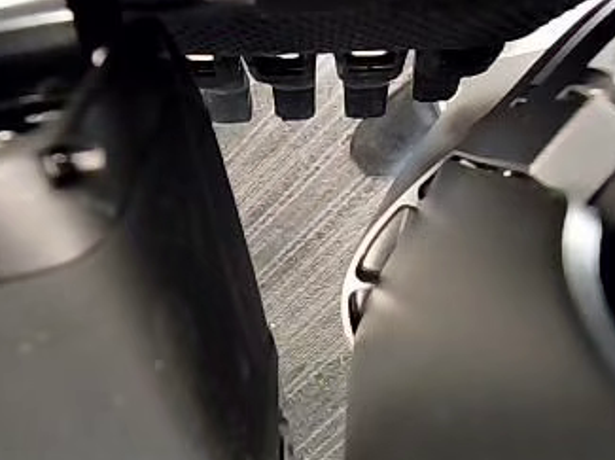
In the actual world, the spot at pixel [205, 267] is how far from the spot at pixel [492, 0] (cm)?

The distance is about 4.4 cm.

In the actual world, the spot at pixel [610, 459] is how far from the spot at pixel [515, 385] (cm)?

The distance is about 1.8 cm.

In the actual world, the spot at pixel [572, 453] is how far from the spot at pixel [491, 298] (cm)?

The distance is about 3.8 cm.

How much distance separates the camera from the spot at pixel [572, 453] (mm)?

Close to 76 mm.

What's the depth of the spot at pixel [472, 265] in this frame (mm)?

I'd say 126 mm.

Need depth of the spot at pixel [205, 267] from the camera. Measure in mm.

The camera is 62 mm from the spot at pixel [205, 267].

